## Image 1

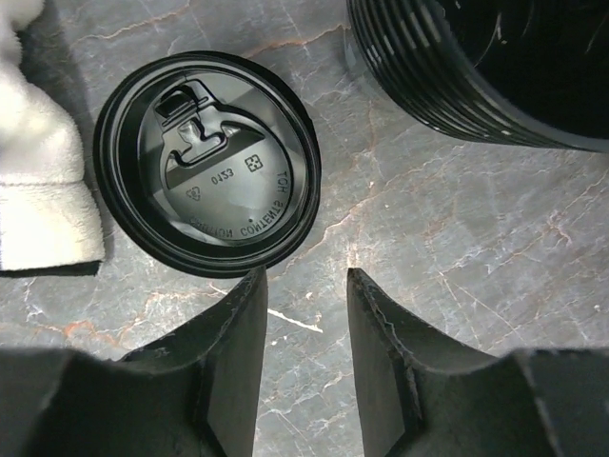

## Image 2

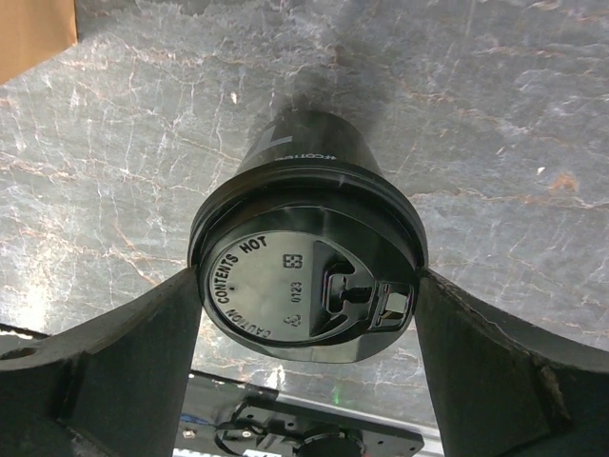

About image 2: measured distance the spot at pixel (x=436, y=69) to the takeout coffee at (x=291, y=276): 14.7 centimetres
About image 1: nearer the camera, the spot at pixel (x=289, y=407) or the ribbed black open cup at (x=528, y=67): The ribbed black open cup at (x=528, y=67)
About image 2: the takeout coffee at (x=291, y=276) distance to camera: 13.6 centimetres
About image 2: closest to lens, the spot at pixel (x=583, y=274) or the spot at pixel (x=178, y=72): The spot at pixel (x=178, y=72)
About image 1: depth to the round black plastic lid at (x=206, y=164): 17.6 centimetres
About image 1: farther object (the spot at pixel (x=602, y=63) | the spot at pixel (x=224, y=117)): The spot at pixel (x=224, y=117)
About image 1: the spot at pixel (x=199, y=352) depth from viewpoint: 7.5 centimetres
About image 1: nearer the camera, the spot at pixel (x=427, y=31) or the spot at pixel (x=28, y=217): The spot at pixel (x=427, y=31)
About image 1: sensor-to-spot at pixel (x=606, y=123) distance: 9.0 centimetres
